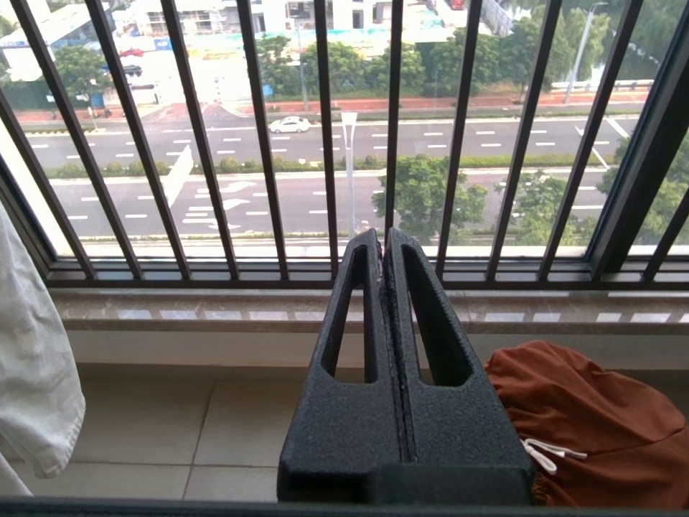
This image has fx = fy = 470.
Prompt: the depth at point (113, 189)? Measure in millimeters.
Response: About 1051 millimeters

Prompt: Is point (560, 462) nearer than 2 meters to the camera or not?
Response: Yes

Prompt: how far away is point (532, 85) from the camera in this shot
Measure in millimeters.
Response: About 836 millimeters

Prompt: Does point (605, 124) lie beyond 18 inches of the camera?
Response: Yes

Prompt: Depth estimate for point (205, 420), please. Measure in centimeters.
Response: About 124.8 centimeters

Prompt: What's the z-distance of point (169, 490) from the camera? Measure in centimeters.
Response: About 112.0 centimeters

